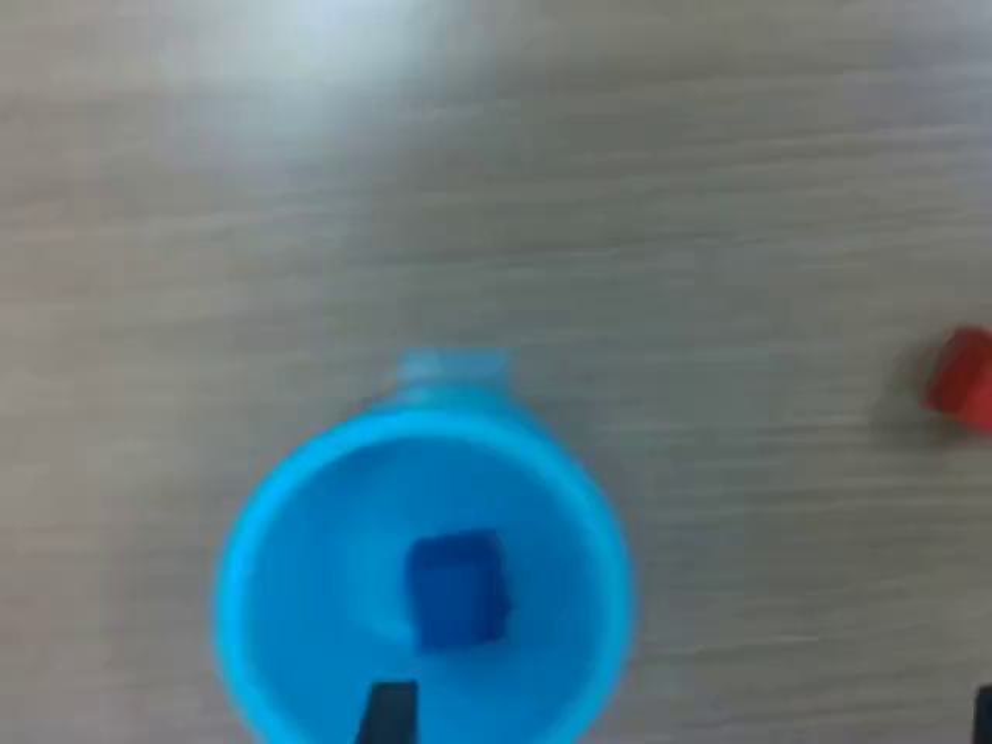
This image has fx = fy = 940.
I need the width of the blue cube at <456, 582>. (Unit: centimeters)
Roughly 3.0 cm
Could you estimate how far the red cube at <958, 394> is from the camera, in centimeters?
Roughly 27.2 cm
